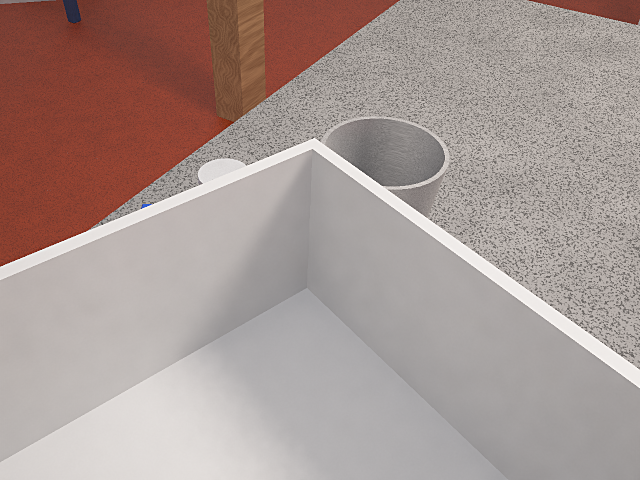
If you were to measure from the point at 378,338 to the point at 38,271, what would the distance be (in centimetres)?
19.7

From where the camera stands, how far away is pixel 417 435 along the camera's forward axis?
0.326 m

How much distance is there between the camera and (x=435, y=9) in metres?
0.811

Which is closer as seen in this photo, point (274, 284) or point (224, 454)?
point (224, 454)

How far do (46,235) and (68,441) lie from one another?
116.2cm

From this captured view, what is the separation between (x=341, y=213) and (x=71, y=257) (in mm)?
145

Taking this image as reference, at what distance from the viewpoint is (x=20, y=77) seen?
1.904 meters

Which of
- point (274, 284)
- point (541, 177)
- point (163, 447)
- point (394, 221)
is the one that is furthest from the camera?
point (541, 177)

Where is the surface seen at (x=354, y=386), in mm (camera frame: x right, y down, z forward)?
(21, 89, 348)

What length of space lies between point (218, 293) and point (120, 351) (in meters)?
0.064

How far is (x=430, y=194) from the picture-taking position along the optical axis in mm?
353

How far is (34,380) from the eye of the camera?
0.288 metres

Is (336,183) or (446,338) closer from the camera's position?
(446,338)

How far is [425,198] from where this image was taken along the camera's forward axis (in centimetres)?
35.1

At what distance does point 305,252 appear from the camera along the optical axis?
0.380 meters

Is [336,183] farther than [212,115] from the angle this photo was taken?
No

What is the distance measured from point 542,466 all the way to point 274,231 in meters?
0.191

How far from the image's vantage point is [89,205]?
1.439 m

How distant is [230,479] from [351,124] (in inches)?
9.16

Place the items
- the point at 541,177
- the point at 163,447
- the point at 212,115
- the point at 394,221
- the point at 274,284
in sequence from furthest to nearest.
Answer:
the point at 212,115
the point at 541,177
the point at 274,284
the point at 163,447
the point at 394,221

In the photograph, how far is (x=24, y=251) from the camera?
1.311 meters

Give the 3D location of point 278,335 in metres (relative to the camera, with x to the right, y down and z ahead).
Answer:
(-0.027, 0.062, 0.374)

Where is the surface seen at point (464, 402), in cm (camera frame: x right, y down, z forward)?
(7.9, 8.8, 31.2)
